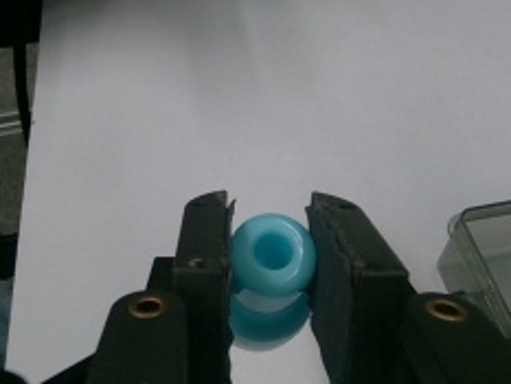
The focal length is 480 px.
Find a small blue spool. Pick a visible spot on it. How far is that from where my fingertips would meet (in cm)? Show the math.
Where the fingertips would meet: at (258, 231), depth ≈ 11.2 cm
Small blue spool: at (270, 242), depth ≈ 9.9 cm
Forward = object depth - fingertip depth = 9.9 - 11.2 = -1.3 cm
Right of the fingertips ≈ 0.2 cm
Down from the fingertips ≈ 0.1 cm
Straight-line distance = √(forward² + right² + down²) = √((-1.3)² + 0.2² + 0.1²) = 1.3 cm
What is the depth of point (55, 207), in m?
0.254
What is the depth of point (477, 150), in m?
0.243
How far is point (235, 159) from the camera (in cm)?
25.8
